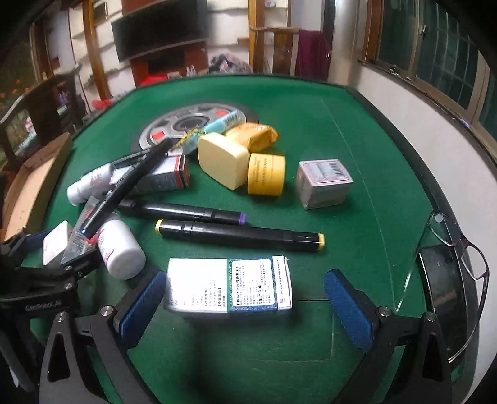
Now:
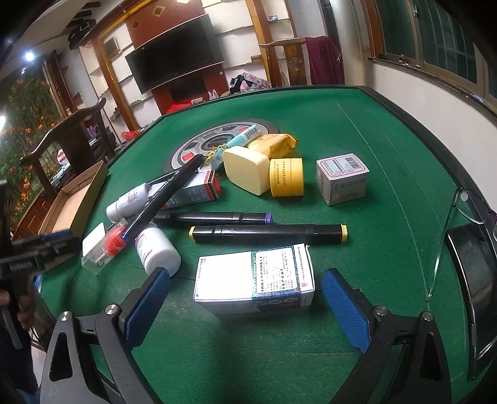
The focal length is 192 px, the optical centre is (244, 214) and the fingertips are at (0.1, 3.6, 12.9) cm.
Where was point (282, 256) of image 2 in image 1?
[260, 268]
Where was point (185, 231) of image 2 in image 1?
[150, 224]
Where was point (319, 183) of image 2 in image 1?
[299, 185]
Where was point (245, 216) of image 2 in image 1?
[217, 214]
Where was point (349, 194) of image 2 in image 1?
[328, 200]
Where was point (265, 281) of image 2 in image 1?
[241, 294]
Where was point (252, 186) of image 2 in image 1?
[226, 179]
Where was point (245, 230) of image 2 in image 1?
[218, 230]
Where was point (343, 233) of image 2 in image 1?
[320, 243]
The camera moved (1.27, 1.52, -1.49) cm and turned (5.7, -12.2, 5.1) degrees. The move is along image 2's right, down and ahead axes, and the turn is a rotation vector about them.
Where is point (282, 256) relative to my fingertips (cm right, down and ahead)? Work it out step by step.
Match in image 1: (260, 268)
Lens distortion: small
Corrected for the turn = (260, 268) rotated by (-5.7, 12.2, -5.1) degrees = (310, 289)
Disparity in y = 289 - 256 = 33 px
Pixels from centre = 289 - 214 = 75 px
Depth = (focal length * move down - pixels from centre * move ahead) / disparity = (192 * 1.52 - 75 * (-1.49)) / 33 = (291.84 - (-111.75)) / 33 = 403.59 / 33 = 12.2 cm
Right of the camera = (x - centre x) * depth / focal length = (282 - 244) * 12.2 / 192 = 2.4 cm
Down from the camera = (y - centre y) * depth / focal length = (256 - 214) * 12.2 / 192 = 2.7 cm
From the fingertips = (right, down, depth) - fingertips = (2.4, 2.7, 12.2) - (0.1, 3.6, 12.9) = (2.3, -0.9, -0.7) cm
Is that point where the fingertips would close? maybe
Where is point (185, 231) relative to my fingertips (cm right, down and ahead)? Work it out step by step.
Match in image 1: (150, 224)
Lens distortion: small
Corrected for the turn = (150, 224) rotated by (-5.7, 12.2, -5.1) degrees = (198, 248)
Disparity in y = 248 - 231 = 17 px
Pixels from centre = 248 - 214 = 34 px
Depth = (focal length * move down - pixels from centre * move ahead) / disparity = (192 * 1.52 - 34 * (-1.49)) / 17 = (291.84 - (-50.66)) / 17 = 342.5 / 17 = 20.1 cm
Right of the camera ≈ -6.5 cm
Down from the camera ≈ 1.9 cm
From the fingertips = (right, down, depth) - fingertips = (-6.5, 1.9, 20.1) - (0.1, 3.6, 12.9) = (-6.6, -1.7, 7.2) cm
Is that point where the fingertips would close? no
